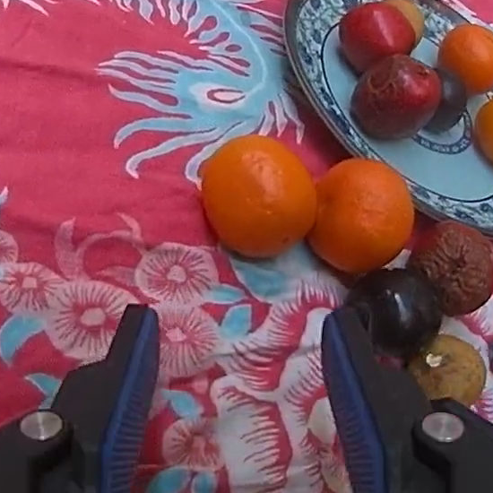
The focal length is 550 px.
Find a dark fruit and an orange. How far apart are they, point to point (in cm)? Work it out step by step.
Dark fruit: pixel (395, 302), depth ≈ 14.4 cm
Orange: pixel (366, 209), depth ≈ 15.0 cm
Difference in the image plane ≈ 2.7 cm
Depth difference = 15.0 - 14.4 = 0.6 cm
Total distance = √(difference in the image plane² + depth difference²) = √(2.7² + 0.6²) = 2.8 cm
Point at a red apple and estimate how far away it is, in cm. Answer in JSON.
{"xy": [376, 30], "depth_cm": 20.6}
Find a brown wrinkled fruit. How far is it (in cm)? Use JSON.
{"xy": [455, 257], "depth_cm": 15.6}
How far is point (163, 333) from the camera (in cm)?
13.8
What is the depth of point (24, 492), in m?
0.061
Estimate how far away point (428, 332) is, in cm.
14.6
